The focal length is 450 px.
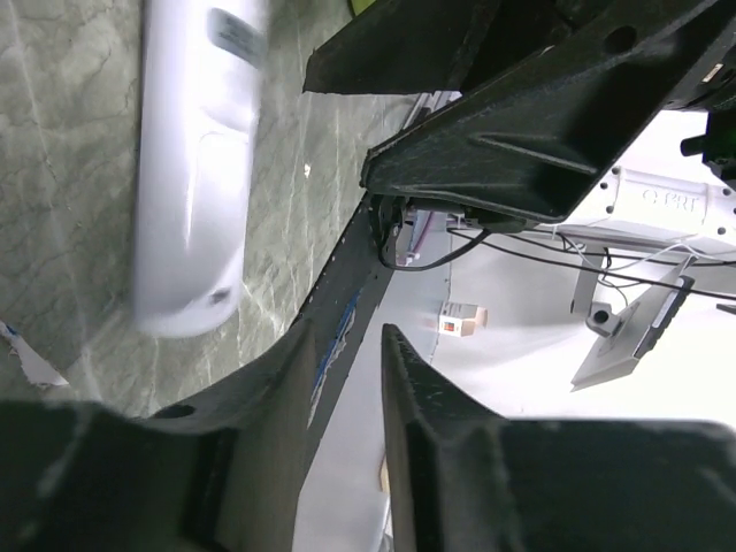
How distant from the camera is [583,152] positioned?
155 mm

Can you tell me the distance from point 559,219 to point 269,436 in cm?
13.5

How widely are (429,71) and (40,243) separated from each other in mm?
157

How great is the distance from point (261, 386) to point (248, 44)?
5.26 inches

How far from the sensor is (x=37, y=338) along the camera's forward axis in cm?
12.8

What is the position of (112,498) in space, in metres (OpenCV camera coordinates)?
(-0.021, 0.018, 0.036)

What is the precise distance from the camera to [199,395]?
0.282 ft

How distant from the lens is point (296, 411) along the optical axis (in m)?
0.11

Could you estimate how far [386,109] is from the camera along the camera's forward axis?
15.65 inches

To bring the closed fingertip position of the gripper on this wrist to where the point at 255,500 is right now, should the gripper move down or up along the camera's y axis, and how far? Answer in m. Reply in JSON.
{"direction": "down", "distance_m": 0.017}

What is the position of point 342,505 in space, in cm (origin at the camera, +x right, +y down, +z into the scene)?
(-2.4, 22.5, 44.5)

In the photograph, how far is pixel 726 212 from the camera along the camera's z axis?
0.40 metres

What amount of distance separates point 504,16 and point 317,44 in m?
0.12

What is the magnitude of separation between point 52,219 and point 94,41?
54 mm

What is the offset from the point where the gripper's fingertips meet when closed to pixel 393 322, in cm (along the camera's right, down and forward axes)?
(3.9, 3.5, 39.1)

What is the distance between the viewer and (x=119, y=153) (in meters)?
0.14

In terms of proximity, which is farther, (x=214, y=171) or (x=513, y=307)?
(x=513, y=307)

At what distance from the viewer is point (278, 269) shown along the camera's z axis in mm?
258

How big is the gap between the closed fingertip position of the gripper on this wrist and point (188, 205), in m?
0.07

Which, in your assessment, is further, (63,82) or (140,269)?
(140,269)

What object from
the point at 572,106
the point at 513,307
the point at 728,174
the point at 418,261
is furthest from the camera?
the point at 513,307

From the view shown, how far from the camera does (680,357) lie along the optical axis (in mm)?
983

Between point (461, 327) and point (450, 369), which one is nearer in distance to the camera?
point (461, 327)

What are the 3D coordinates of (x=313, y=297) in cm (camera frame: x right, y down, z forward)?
(-3.6, 1.2, 30.7)

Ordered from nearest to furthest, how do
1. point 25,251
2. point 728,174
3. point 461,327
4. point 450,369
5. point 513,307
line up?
point 25,251
point 728,174
point 461,327
point 513,307
point 450,369

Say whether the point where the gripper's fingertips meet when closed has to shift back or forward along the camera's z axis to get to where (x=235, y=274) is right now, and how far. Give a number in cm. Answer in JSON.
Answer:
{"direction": "forward", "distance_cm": 2.9}
